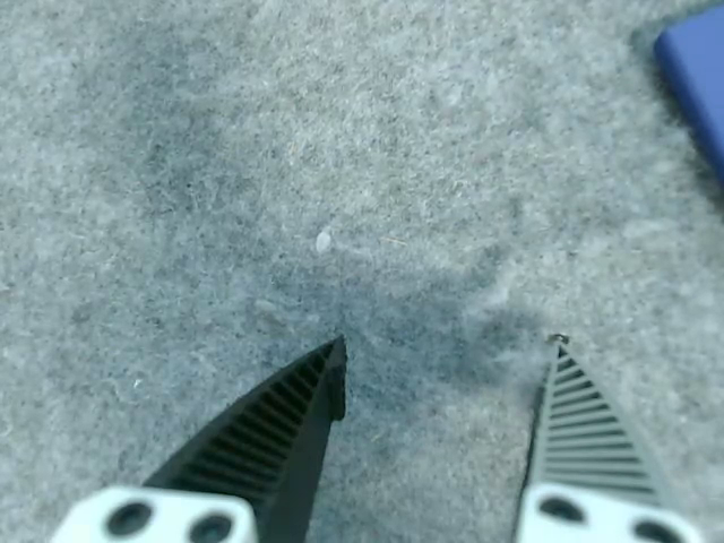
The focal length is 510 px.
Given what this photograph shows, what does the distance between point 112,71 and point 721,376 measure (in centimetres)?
19.9

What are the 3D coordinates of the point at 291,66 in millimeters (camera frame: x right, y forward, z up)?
(-22, 157, 64)

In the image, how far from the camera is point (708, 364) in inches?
4.83

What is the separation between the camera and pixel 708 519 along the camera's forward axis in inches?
4.65

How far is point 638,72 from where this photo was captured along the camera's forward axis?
0.135 m

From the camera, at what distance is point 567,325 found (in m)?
0.131

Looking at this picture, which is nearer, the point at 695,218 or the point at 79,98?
the point at 695,218

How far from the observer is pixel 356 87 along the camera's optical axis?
15.2 cm

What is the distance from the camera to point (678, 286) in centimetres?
12.6

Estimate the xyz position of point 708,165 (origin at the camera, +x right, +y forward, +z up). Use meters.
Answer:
(0.087, 0.128, 0.028)

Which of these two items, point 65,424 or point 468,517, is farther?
point 65,424

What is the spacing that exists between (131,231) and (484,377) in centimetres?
11.6

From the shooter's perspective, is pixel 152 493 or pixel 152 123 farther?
pixel 152 123

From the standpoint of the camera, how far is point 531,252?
13.5 centimetres

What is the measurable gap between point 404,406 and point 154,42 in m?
0.141

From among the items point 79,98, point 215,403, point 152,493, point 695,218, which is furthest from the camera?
point 79,98

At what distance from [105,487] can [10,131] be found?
0.124m

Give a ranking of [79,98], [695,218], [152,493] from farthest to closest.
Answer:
[79,98] → [695,218] → [152,493]

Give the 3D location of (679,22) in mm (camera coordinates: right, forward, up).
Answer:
(84, 134, 67)

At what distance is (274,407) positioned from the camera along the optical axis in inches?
4.15

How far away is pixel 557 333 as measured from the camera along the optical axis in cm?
13.1

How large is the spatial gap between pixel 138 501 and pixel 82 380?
0.332 feet

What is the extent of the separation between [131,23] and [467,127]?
119 millimetres
